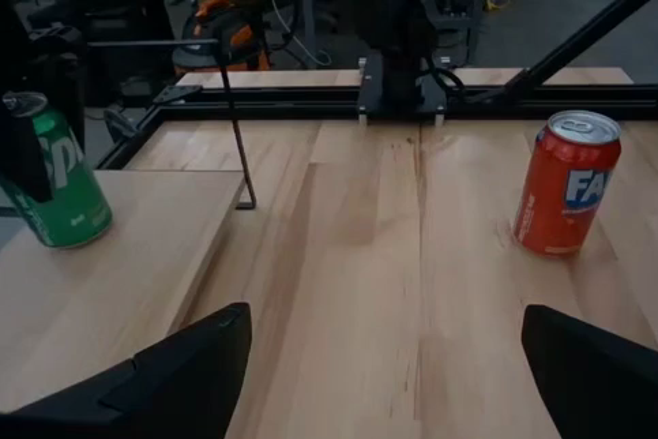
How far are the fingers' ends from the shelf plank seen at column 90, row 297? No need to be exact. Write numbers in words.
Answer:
thirteen inches
